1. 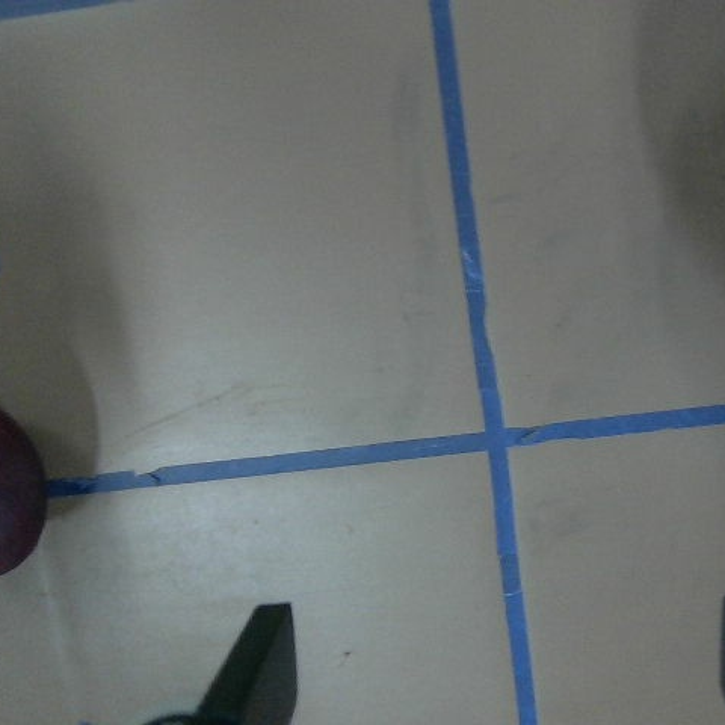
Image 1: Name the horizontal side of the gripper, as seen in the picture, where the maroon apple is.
Left
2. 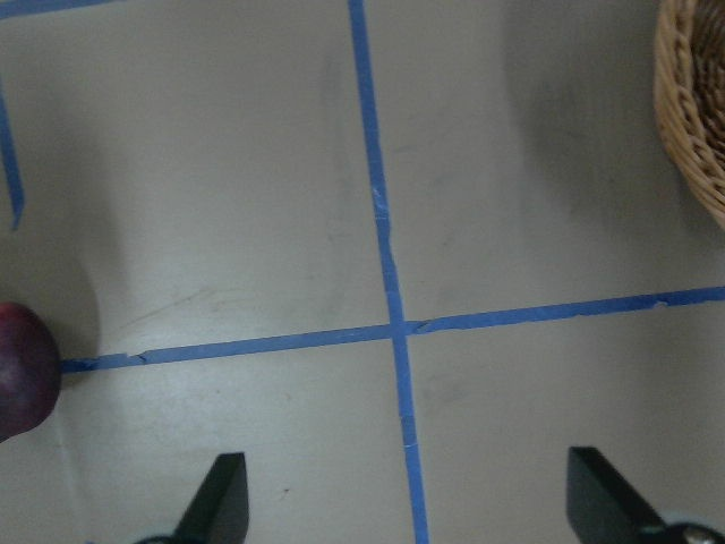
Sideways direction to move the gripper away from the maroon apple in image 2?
Right
